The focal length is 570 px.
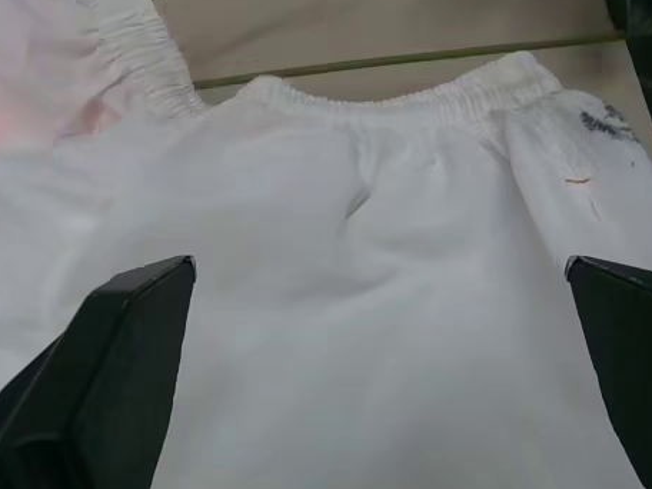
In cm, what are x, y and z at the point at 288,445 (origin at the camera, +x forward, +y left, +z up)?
(16.3, 1.1, -5.9)

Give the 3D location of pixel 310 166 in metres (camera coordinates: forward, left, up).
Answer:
(0.230, 0.006, 0.032)

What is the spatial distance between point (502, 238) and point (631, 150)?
56 millimetres

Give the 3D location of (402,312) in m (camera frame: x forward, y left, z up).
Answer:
(0.194, -0.026, -0.024)

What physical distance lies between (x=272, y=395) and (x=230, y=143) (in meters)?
0.107

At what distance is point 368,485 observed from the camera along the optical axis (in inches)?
6.17

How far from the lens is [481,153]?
0.238 metres

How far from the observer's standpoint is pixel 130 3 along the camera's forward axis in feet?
0.871

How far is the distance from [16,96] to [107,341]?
208mm

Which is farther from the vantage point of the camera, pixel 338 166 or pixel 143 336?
pixel 338 166

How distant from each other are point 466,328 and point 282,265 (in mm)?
68

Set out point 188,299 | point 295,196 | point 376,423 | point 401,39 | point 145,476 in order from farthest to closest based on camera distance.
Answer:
1. point 401,39
2. point 295,196
3. point 376,423
4. point 188,299
5. point 145,476

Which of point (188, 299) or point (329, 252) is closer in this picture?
point (188, 299)

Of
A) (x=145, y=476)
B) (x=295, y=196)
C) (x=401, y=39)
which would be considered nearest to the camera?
(x=145, y=476)

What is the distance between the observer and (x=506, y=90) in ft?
0.787

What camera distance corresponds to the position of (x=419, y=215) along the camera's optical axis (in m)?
0.224

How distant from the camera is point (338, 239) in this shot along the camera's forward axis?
213 millimetres

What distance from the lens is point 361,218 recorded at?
0.221 m

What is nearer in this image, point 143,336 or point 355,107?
point 143,336

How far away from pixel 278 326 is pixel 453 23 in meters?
0.237

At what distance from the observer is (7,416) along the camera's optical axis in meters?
0.061

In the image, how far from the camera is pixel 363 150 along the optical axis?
9.51 inches

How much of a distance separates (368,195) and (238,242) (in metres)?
0.059
